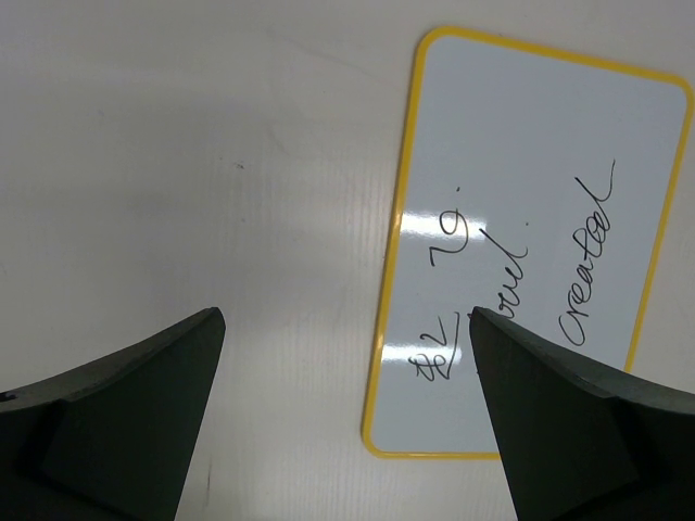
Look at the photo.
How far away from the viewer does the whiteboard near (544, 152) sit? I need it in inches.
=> 12 in
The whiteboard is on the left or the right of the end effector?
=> right
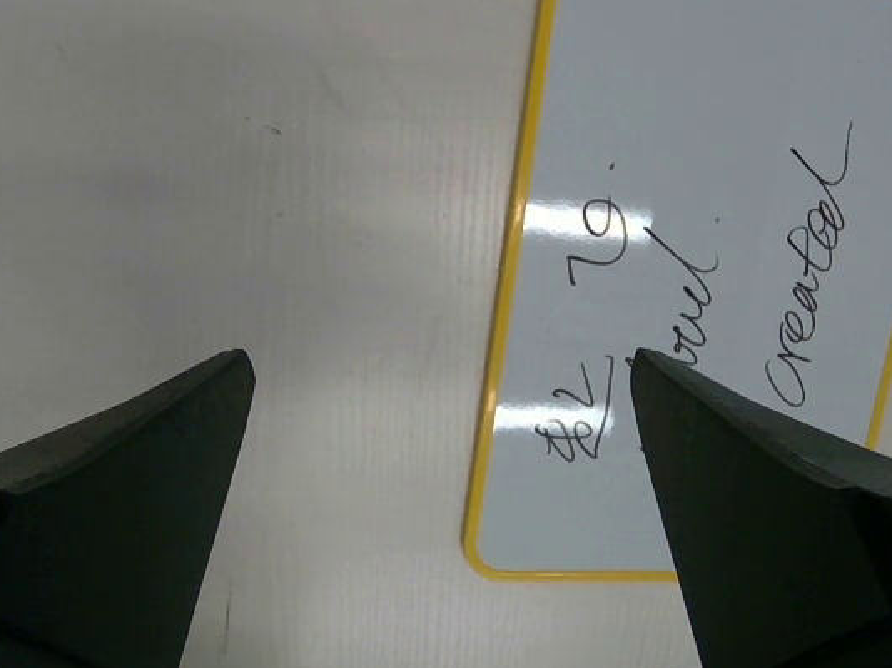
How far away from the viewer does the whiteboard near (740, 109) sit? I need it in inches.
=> 12 in
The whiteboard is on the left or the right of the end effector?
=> right
